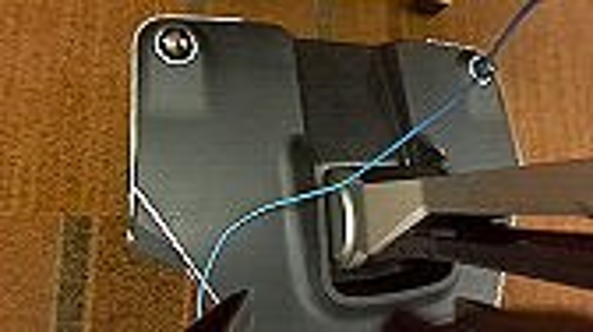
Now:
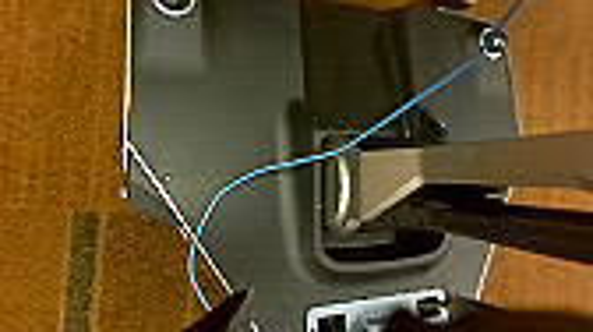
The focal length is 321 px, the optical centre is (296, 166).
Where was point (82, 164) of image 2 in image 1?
[75, 169]
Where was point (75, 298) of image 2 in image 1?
[67, 306]
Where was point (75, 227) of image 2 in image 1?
[68, 231]
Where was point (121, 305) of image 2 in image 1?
[114, 312]
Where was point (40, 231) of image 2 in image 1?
[31, 238]
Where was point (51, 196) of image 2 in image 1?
[43, 202]
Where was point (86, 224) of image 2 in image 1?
[79, 228]
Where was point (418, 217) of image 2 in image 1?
moved
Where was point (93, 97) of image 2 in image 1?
[86, 103]
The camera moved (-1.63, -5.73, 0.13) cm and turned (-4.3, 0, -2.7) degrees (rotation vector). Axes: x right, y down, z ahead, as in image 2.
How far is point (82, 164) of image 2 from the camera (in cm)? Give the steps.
In image 1: (75, 169)
Lens distortion: small
With the camera's turn undone = (75, 169) rotated by (4.3, 0, 2.7) degrees = (75, 134)
Shift in y = 134 - 164 = -30 px
Pixels from centre = 134 - 166 = -32 px
Depth = (focal length * move down - pixels from centre * move ahead) / shift = (321 * (-5.73) - (-32) * 0.13) / (-30) = (-1839.33 - (-4.16)) / (-30) = -1835.17 / (-30) = 61.2 cm
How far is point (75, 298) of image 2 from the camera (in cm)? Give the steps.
In image 1: (67, 306)
Lens distortion: small
With the camera's turn undone = (67, 306) rotated by (4.3, 0, 2.7) degrees = (68, 268)
Shift in y = 268 - 298 = -30 px
Pixels from centre = 268 - 166 = 102 px
Depth = (focal length * move down - pixels from centre * move ahead) / shift = (321 * (-5.73) - 102 * 0.13) / (-30) = (-1839.33 - 13.26) / (-30) = -1852.59 / (-30) = 61.8 cm
